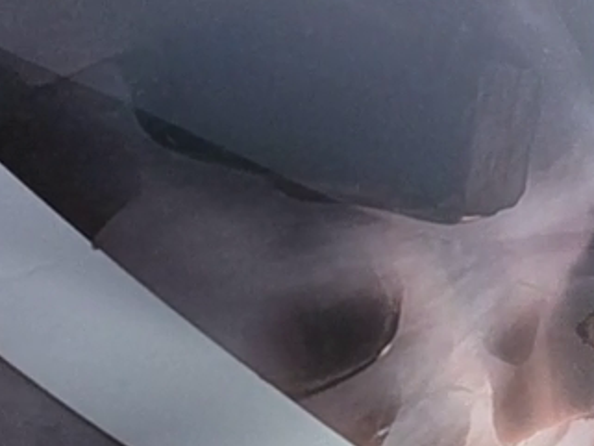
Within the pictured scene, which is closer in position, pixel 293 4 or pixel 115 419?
pixel 115 419

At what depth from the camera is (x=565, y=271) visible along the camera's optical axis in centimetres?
18.7

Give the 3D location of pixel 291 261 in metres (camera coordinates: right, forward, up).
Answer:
(-0.001, 0.132, -0.008)

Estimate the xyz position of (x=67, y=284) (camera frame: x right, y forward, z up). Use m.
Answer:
(-0.040, 0.106, -0.011)

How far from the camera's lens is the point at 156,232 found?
11.6 centimetres

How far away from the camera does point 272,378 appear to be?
125mm

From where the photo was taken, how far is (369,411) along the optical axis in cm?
13.7

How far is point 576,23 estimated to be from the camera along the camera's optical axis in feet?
0.715

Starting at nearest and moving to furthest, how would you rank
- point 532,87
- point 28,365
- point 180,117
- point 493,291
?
point 28,365 < point 180,117 < point 493,291 < point 532,87

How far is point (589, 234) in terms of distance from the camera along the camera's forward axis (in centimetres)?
19.9

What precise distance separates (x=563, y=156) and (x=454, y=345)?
0.083m

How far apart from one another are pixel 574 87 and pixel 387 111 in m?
0.096

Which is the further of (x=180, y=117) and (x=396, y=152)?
(x=396, y=152)

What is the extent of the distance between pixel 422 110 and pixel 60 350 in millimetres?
107

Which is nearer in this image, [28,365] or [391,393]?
[28,365]

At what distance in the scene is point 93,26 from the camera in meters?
0.115

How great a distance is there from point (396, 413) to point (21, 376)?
0.276 ft

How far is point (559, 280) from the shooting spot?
0.607 ft

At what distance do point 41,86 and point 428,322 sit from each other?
0.102m

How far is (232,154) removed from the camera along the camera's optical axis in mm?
128

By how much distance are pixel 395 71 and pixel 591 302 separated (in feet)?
0.340

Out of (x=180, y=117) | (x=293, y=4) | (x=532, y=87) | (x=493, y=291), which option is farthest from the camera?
(x=532, y=87)

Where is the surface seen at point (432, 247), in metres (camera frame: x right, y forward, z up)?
(0.034, 0.155, -0.006)
